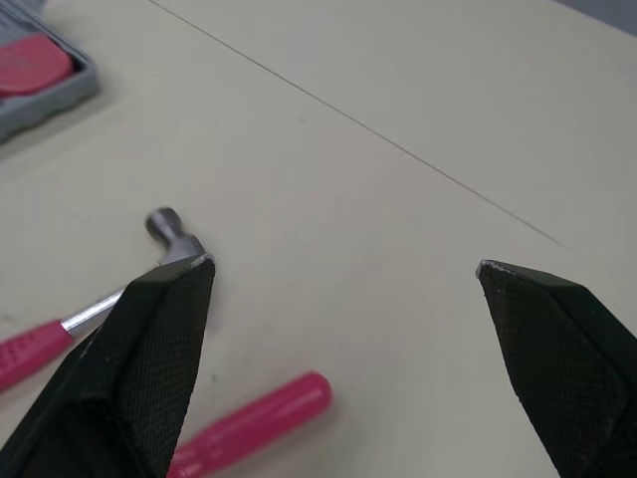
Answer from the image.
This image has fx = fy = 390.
camera-to-spot at x=500, y=238 distance ... 27.3cm
the spot at x=265, y=371 depth estimate ... 20.0cm
the spot at x=595, y=437 depth estimate ... 6.1cm
sensor-to-spot at x=516, y=280 distance ... 8.4cm
the spot at x=38, y=327 z-depth ... 18.9cm
which farther the spot at x=145, y=463 vs the spot at x=342, y=390 ... the spot at x=342, y=390
